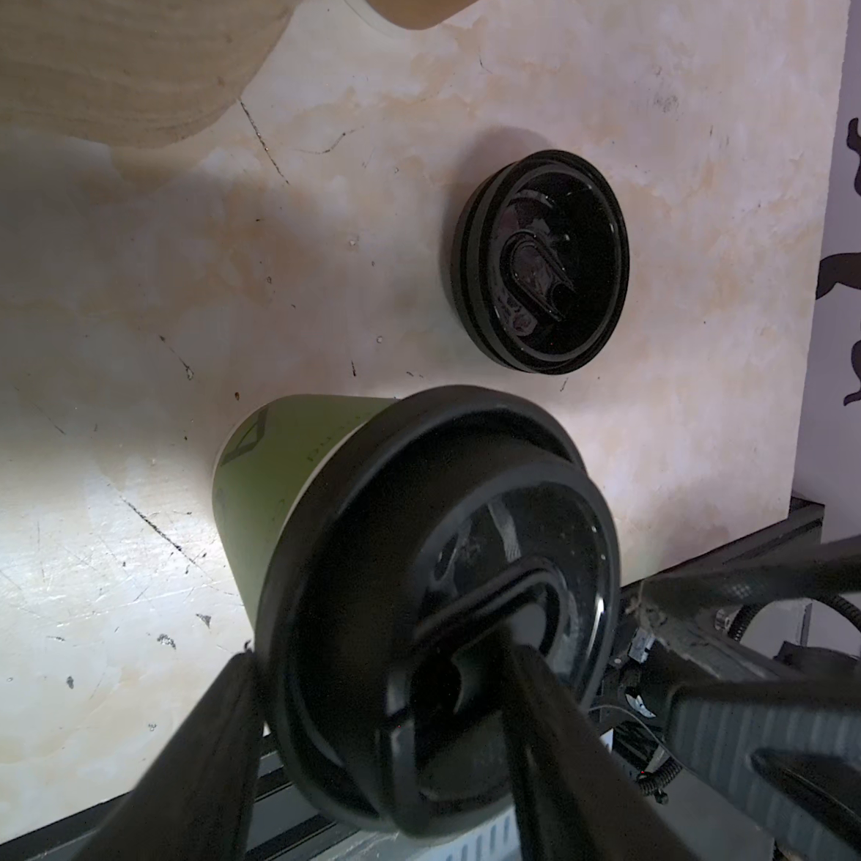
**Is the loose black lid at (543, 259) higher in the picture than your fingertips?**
yes

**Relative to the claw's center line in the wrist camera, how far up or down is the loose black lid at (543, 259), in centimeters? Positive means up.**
4

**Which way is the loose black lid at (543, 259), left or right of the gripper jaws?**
right

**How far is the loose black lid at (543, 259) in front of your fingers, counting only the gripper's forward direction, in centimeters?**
18

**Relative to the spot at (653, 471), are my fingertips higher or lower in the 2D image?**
lower

